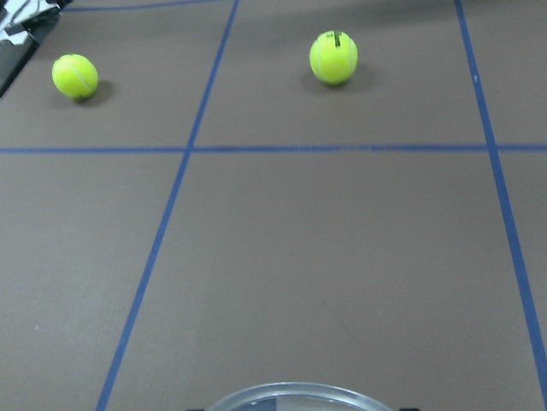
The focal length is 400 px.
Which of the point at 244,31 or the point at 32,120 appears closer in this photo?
the point at 32,120

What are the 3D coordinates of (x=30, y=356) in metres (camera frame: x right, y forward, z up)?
(-0.265, 0.430, -0.162)

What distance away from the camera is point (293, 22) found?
2.520 ft

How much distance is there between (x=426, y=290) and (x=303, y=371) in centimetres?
14.7

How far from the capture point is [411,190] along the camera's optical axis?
0.48 metres

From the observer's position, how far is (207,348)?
16.03 inches

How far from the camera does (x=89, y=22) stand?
89.4 centimetres

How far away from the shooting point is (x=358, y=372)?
37.0cm

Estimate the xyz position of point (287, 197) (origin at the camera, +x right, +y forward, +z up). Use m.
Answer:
(0.018, 0.512, 0.013)

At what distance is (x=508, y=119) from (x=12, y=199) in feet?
2.33

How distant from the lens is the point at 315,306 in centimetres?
41.7

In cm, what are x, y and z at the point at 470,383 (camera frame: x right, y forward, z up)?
(17.3, 34.7, -15.4)

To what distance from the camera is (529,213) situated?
0.44 meters

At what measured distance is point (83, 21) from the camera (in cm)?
90.1

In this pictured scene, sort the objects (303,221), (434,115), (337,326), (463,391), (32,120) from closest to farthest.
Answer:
(463,391), (337,326), (303,221), (434,115), (32,120)

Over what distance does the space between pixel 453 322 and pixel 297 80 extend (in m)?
0.44

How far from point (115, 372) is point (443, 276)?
1.149 feet

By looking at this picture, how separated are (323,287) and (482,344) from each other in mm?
157

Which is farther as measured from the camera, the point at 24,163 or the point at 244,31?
the point at 244,31

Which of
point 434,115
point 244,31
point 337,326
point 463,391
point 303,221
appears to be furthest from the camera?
point 244,31

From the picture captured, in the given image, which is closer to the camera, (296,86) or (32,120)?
(296,86)

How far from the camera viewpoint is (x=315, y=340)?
15.56 inches

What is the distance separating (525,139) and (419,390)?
34.4 cm
